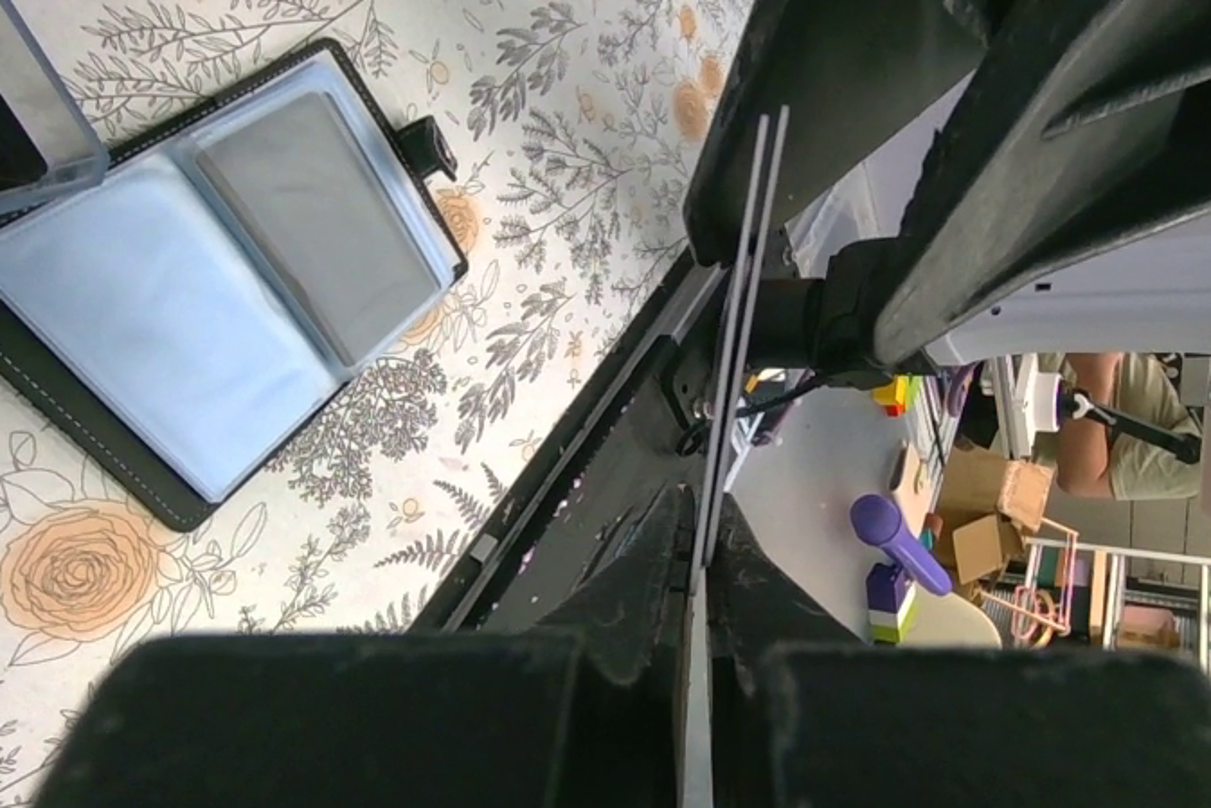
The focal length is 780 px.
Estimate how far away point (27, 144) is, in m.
0.184
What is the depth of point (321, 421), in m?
0.293
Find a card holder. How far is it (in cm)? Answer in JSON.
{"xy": [177, 301], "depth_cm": 24.1}
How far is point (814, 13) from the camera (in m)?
0.115
